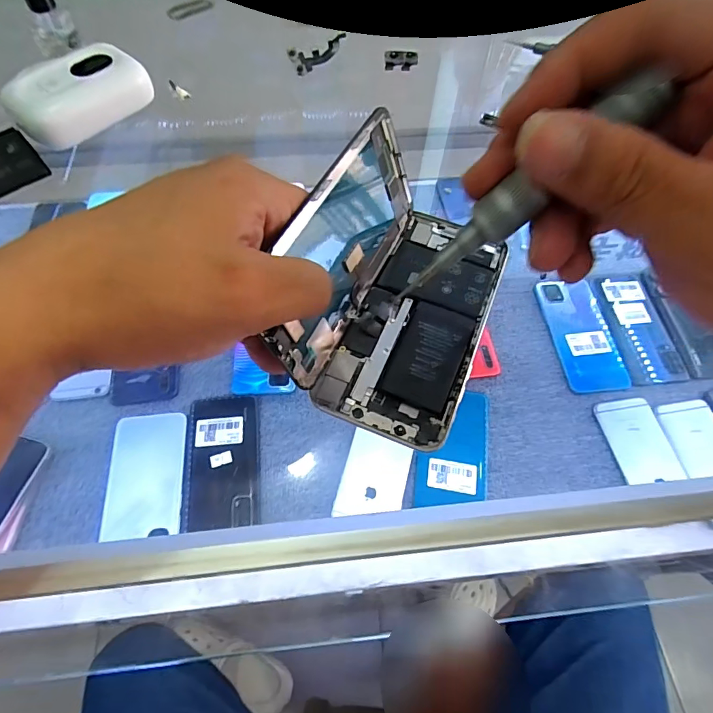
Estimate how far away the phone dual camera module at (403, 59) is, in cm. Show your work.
Opposite edges: (384, 60), (418, 61)
Actual size across the line of sight ≈ 2.8 cm
Size in pixels = √((418 − 384)² + (61 − 60)²) = 34 px
Focal length ≈ 450 px
Distance = focal length × actual size / size in pixels = 450 × 2.8 / 34 = 37.1 cm
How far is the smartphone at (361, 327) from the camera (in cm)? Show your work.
Opposite edges: (387, 110), (285, 369)
Actual size across the line of sight ≈ 13.5 cm
Size in pixels = √((387 − 285)² + (369 − 110)²) = 278 px
Distance = focal length × actual size / size in pixels = 450 × 13.5 / 278 = 21.9 cm
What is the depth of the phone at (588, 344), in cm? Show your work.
Opposite edges: (559, 281), (599, 393)
Actual size across the line of sight ≈ 15.0 cm
Size in pixels = √((599 − 559)² + (393 − 281)²) = 119 px
Distance = focal length × actual size / size in pixels = 450 × 15.0 / 119 = 56.7 cm
